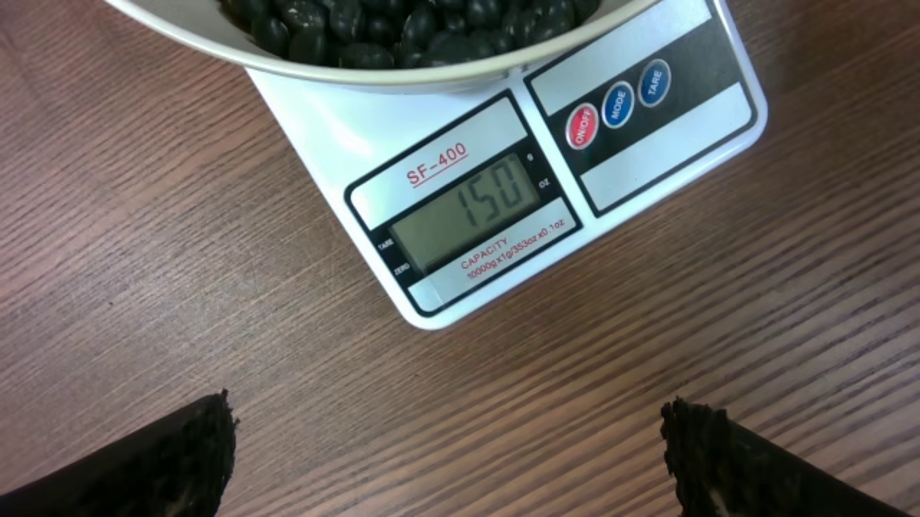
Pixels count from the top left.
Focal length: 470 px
Before grasping, in my camera's picture, do I need to go up or down to point straight at the display located at (457,217)?
Answer:
up
Is the bowl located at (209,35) positioned to the left or right of the gripper in this frame?
Answer:
left
Is the robot's tool lined up with the scale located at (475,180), allowing 0.01 m of error? Yes or no?
Answer:
no
